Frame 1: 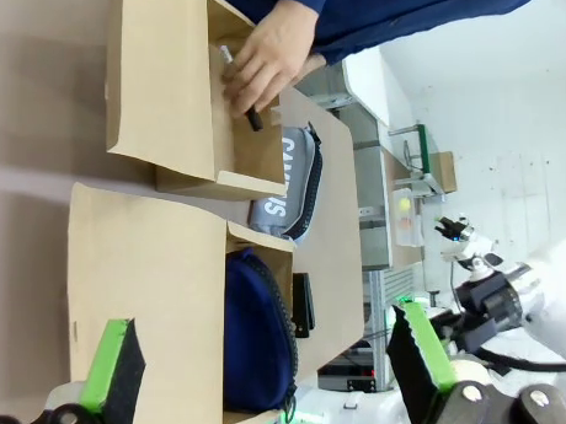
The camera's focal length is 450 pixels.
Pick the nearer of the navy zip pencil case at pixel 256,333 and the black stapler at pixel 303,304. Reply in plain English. The navy zip pencil case, I think.
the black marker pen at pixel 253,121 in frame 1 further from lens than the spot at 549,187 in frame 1 No
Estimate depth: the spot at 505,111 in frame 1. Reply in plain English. 3.180 m.
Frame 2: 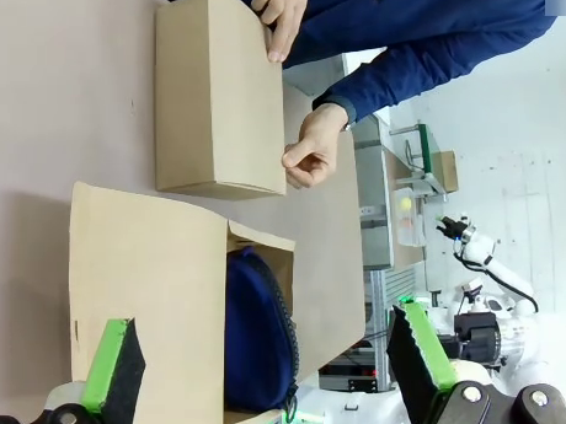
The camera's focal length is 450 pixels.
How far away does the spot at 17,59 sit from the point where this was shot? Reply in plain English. Somewhere near 0.342 m.
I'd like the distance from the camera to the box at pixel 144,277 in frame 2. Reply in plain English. Looks like 0.363 m.
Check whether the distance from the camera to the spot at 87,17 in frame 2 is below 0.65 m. Yes
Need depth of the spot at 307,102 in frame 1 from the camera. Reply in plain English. 0.971 m, roughly.
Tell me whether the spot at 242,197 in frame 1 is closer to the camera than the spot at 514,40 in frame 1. Yes
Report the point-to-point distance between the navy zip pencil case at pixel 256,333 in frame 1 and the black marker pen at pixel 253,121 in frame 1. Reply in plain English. I'd say 0.294 m.
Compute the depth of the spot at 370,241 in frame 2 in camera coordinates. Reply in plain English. 2.984 m or so.
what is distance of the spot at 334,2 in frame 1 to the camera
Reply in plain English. Approximately 0.732 m.
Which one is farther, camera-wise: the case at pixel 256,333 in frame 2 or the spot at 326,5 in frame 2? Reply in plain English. The spot at 326,5 in frame 2 is more distant.
